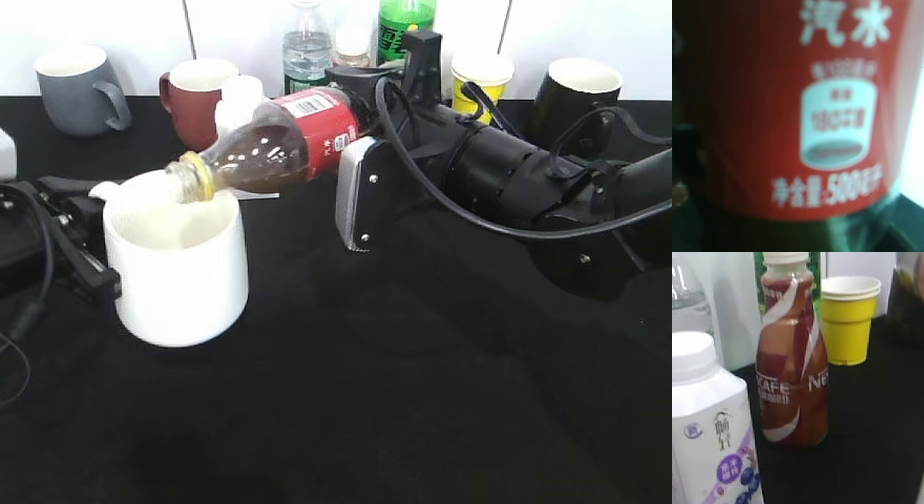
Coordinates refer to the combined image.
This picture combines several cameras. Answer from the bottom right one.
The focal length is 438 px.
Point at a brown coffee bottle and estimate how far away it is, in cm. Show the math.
Position in the image: (792, 355)
Endpoints: (757, 345), (824, 344)
Span in pixels = sqrt((824 - 757)**2 + (345 - 344)**2) = 67 px
Real span ~ 5.0 cm
Depth = focal length * real span / span in pixels = 438 * 5.0 / 67 = 32.7 cm
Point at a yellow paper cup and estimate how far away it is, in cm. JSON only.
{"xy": [849, 313], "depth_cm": 47.2}
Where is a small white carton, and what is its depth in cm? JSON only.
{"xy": [700, 439], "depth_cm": 23.7}
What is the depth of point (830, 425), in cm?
37.9
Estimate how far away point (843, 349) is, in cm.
48.8
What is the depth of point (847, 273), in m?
0.577
